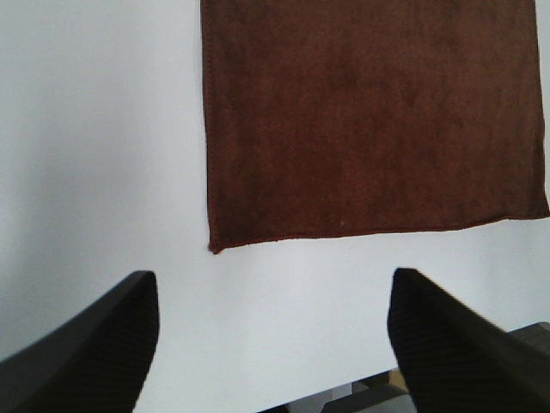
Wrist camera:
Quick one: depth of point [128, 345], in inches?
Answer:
Roughly 3.8 in
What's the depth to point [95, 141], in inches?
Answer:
Roughly 8.5 in
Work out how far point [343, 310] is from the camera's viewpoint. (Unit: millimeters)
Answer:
Roughly 287 mm
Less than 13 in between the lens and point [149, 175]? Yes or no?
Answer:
Yes
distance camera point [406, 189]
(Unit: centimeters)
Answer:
Roughly 31.9 cm
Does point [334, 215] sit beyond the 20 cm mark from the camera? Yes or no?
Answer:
Yes
